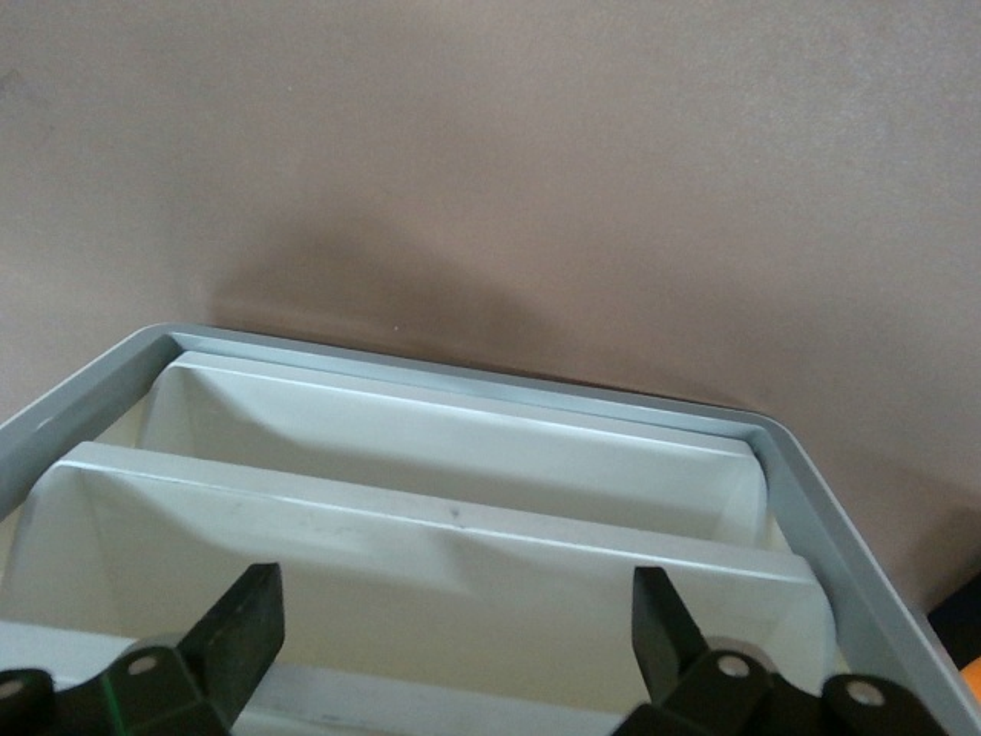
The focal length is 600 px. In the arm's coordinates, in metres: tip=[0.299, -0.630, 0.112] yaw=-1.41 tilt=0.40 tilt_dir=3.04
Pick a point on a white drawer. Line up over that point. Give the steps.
White drawer: at (445, 529)
Going straight down, the gripper lands at: (458, 599)
Offset right in the image ≈ -0.009 m
Offset up in the image ≈ 0.000 m
Image right, in the arm's axes = (cos(yaw), sin(yaw)) = (cos(-1.41), sin(-1.41)) = (0.160, -0.987)
Image up, in the arm's axes = (-sin(yaw), cos(yaw)) = (0.987, 0.160)
Move = offset right · image right + offset up · image up = -0.009 · (0.160, -0.987) + 0.000 · (0.987, 0.160) = (-0.001, 0.009) m
Goal = tip + move = (0.299, -0.630) + (-0.001, 0.009) = (0.298, -0.621) m
Length of the move = √((-0.001)² + 0.009²) = 0.009 m
Lined up to begin with (within 0.02 m)? 0.009 < 0.02, so yes
